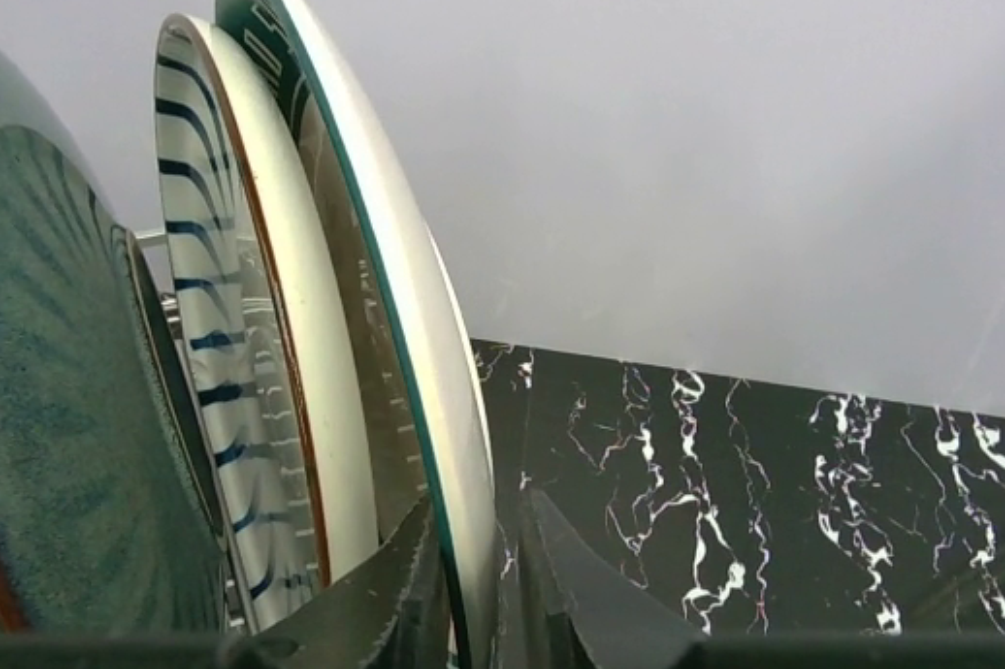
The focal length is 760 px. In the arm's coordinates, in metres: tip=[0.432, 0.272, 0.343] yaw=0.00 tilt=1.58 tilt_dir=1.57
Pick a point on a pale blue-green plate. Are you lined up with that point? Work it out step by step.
Pale blue-green plate: at (429, 322)
Spot straight below the gripper: (483, 508)
Error right in the image: about -0.012 m
Error up in the image: about 0.004 m
Image right, in the arm's axes = (cos(yaw), sin(yaw)) = (cos(0.00), sin(0.00)) = (1.000, 0.000)
Image up, in the arm's axes = (-sin(yaw), cos(yaw)) = (0.000, 1.000)
Move = error right * image right + error up * image up = -0.012 * (1.000, 0.000) + 0.004 * (0.000, 1.000) = (-0.012, 0.004) m
New position = tip + move = (0.432, 0.272) + (-0.012, 0.004) = (0.420, 0.276) m
Length of the move = sqrt((-0.012)^2 + 0.004^2) = 0.013 m
Lined up (within 0.02 m)? 0.013 < 0.02, so yes
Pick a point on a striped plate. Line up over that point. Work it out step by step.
Striped plate: at (231, 322)
Spot straight below the gripper: (483, 508)
Error right in the image: about -0.089 m
Error up in the image: about 0.126 m
Image right, in the arm's axes = (cos(yaw), sin(yaw)) = (cos(0.00), sin(0.00)) = (1.000, 0.000)
Image up, in the arm's axes = (-sin(yaw), cos(yaw)) = (0.000, 1.000)
Move = error right * image right + error up * image up = -0.089 * (1.000, 0.000) + 0.126 * (0.000, 1.000) = (-0.089, 0.126) m
New position = tip + move = (0.432, 0.272) + (-0.089, 0.126) = (0.343, 0.398) m
Length of the move = sqrt((-0.089)^2 + 0.126^2) = 0.154 m
Lined up before moving (within 0.02 m)? 0.154 >= 0.02, so no
